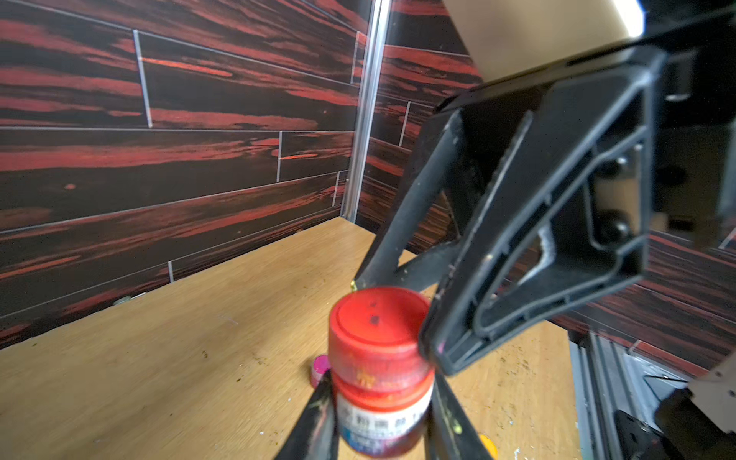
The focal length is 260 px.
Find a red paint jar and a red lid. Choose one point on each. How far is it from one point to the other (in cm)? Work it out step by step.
Red paint jar: at (381, 374), depth ≈ 6.5 cm
Red lid: at (377, 318), depth ≈ 7.4 cm
Offset in the image plane ≈ 1.0 cm
Depth offset = 7.4 - 6.5 = 0.9 cm
Total distance = √(offset in the image plane² + depth offset²) = √(1.0² + 0.9²) = 1.3 cm
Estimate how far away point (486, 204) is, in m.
0.079
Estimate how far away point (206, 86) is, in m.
0.402
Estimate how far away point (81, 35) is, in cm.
28.3
